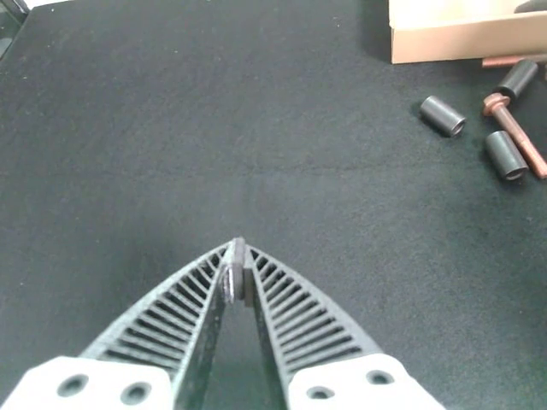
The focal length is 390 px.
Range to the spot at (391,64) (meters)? 0.355 m.
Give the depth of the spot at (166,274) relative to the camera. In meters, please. 0.309 m.
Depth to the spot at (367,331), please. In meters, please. 0.255 m.
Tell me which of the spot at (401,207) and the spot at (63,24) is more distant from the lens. The spot at (63,24).
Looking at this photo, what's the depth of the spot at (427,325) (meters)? 0.248 m.
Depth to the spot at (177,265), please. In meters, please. 0.311 m.
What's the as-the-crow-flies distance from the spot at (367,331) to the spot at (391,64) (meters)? 0.239 m.
